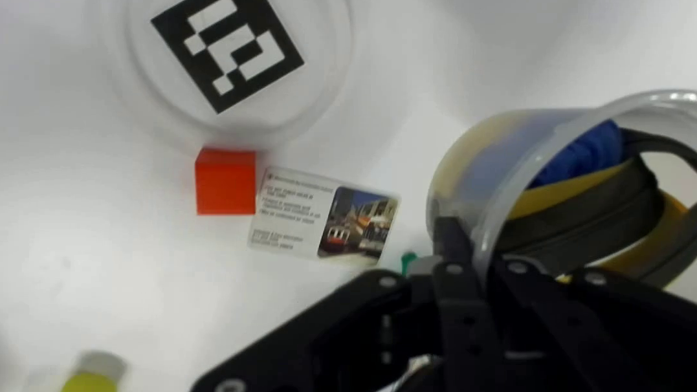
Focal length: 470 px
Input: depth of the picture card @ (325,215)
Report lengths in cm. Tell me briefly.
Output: 29.4 centimeters or so.
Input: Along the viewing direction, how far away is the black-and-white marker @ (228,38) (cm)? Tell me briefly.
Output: It's 24.8 centimeters away.
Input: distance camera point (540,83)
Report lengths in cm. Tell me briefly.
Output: 28.6 centimeters, roughly.
